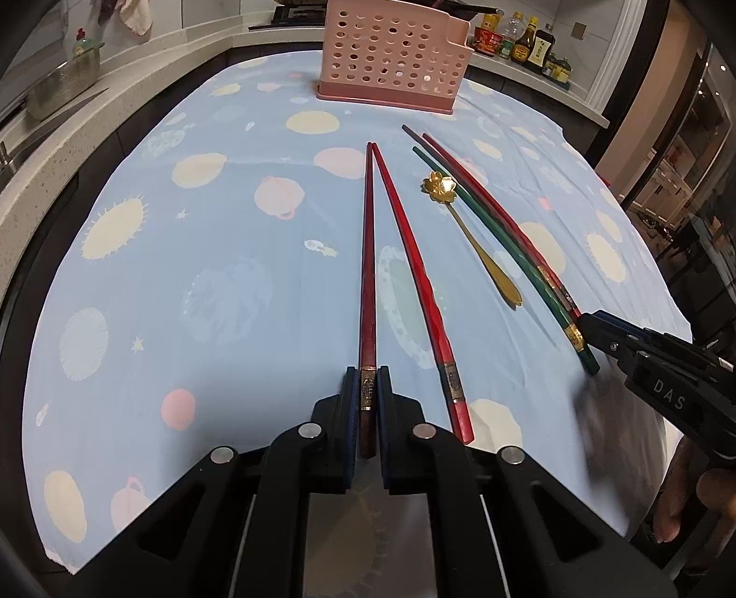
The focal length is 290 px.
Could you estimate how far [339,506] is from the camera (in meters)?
0.094

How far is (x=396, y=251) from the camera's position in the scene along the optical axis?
6.61 inches

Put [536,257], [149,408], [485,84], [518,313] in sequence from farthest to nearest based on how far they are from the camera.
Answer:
[485,84] → [536,257] → [518,313] → [149,408]

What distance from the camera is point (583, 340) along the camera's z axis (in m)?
0.152

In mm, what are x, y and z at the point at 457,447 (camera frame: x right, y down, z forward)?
(24, 39, 66)

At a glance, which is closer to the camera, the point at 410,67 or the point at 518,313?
the point at 518,313

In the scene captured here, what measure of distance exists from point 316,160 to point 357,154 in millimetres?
36

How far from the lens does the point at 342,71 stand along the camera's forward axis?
261 millimetres

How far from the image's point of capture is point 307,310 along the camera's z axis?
139 mm

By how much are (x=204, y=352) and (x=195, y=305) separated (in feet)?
0.092

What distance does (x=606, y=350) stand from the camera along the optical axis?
0.428 feet

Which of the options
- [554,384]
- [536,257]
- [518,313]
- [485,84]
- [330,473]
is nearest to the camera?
[330,473]

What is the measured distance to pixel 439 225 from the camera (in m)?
0.187

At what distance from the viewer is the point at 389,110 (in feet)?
0.944

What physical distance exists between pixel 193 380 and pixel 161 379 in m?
0.018

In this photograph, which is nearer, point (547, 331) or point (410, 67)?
point (547, 331)

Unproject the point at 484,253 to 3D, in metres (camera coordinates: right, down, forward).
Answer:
(0.078, -0.030, 0.180)

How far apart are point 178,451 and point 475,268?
7.49 inches

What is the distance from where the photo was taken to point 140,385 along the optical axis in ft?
0.339

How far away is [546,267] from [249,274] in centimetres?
19.8

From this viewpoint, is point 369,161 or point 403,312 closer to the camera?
point 403,312

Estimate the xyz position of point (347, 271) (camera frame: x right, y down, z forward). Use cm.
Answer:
(-1.1, -1.5, 15.5)

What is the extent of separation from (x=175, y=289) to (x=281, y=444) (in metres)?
0.114
